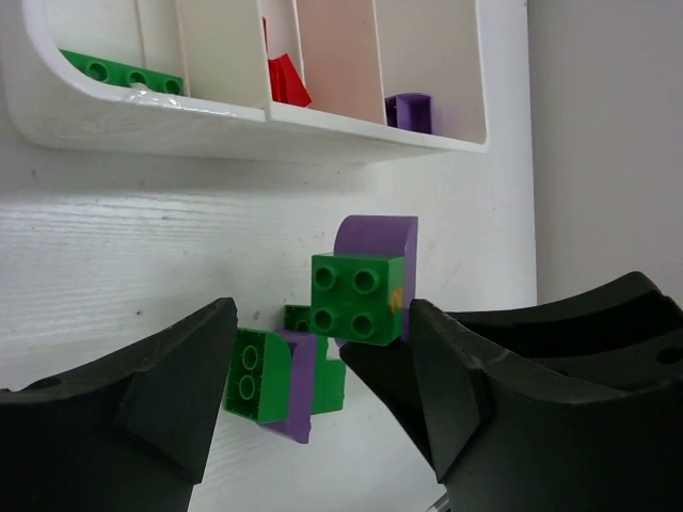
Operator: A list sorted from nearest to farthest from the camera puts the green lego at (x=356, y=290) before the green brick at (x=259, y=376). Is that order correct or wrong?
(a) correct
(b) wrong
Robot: (a) correct
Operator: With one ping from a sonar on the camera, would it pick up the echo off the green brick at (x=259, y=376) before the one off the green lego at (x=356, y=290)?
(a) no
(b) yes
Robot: (a) no
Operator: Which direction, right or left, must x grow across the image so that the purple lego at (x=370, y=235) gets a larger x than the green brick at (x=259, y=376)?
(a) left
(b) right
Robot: (b) right
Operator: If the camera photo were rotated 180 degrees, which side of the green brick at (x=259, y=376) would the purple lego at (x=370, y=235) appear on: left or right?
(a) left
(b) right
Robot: (a) left
